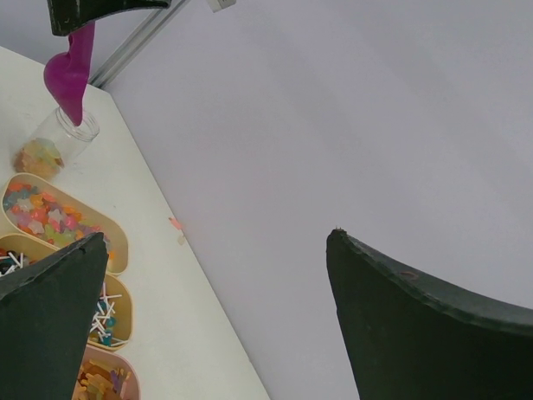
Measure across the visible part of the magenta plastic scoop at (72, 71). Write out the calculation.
Actual size ≈ 5.0 cm
Opposite edges: (45, 67), (89, 74)
Size in the image = √((89 - 45)² + (74 - 67)²) = 45 px
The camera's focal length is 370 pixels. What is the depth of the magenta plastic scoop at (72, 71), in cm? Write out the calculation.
Distance from the camera = focal length · actual size / size in the image = 370 · 5.0 / 45 = 41.1 cm
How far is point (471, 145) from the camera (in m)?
0.569
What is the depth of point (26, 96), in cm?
65.6
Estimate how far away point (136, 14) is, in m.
0.873
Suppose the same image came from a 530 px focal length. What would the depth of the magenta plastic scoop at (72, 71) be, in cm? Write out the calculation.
Distance from the camera = focal length · actual size / size in the image = 530 · 5.0 / 45 = 58.9 cm
